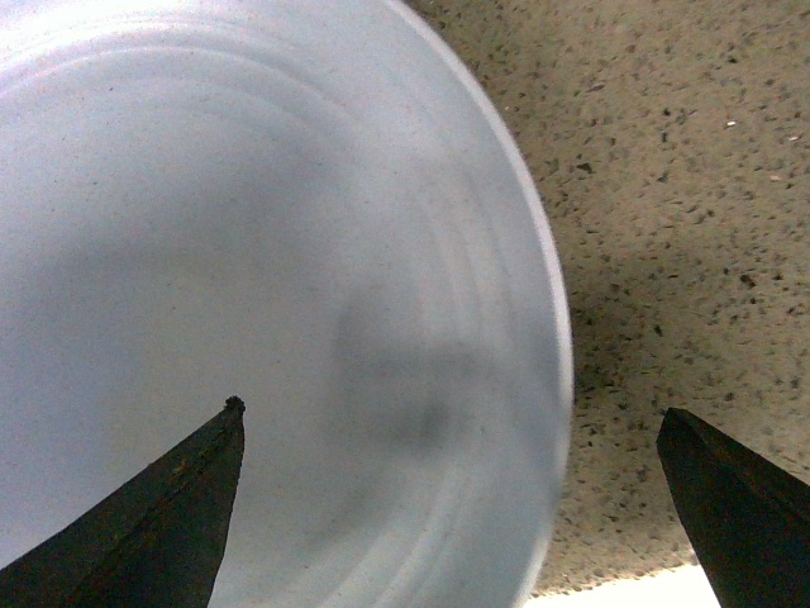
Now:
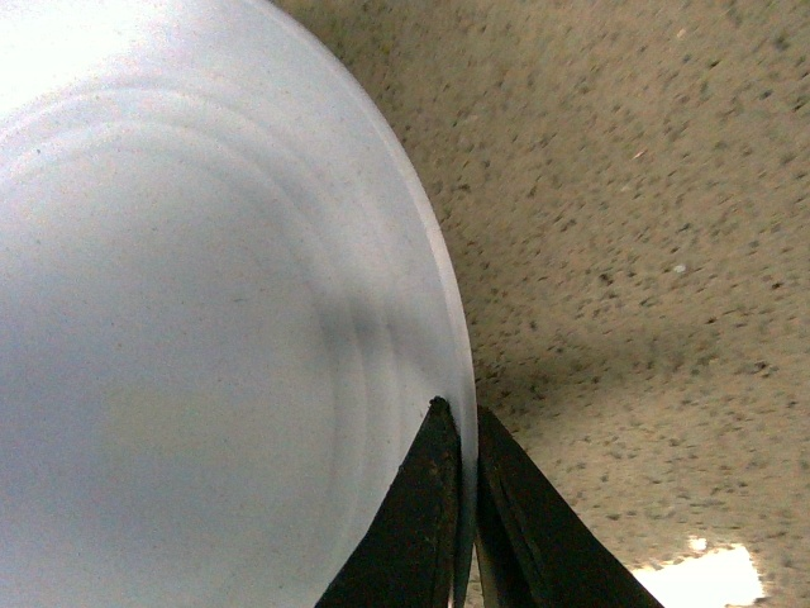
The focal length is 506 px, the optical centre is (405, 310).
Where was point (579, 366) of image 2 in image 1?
[709, 379]
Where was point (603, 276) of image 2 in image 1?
[743, 278]
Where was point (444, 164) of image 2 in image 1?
[564, 138]
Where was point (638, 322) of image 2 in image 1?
[783, 333]
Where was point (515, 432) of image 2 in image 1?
[633, 450]
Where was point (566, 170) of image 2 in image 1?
[705, 153]
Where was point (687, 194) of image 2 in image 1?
out of view
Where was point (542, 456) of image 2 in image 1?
[662, 479]
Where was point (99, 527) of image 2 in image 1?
hidden
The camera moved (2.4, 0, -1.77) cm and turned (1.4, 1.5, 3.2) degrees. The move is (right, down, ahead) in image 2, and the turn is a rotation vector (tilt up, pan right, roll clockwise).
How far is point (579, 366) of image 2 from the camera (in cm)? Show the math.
In image 1: (709, 379)
Lens distortion: small
With the camera's turn undone = (709, 379) rotated by (-1.4, -1.5, -3.2) degrees = (696, 374)
Disparity in x = 696 − 579 = 117 px
Pixels from centre = 696 − 405 = 291 px
Depth = (focal length × move right − pixels from centre × move ahead) / disparity = (506 × 2.4 − 291 × (-1.77)) / 117 = (1214.4 − (-515.07)) / 117 = 1729.47 / 117 = 14.8 cm
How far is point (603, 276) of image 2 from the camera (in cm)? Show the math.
In image 1: (743, 278)
Lens distortion: small
With the camera's turn undone = (743, 278) rotated by (-1.4, -1.5, -3.2) degrees = (722, 273)
Disparity in x = 722 − 603 = 119 px
Pixels from centre = 722 − 405 = 317 px
Depth = (focal length × move right − pixels from centre × move ahead) / disparity = (506 × 2.4 − 317 × (-1.77)) / 119 = (1214.4 − (-561.09)) / 119 = 1775.49 / 119 = 14.9 cm
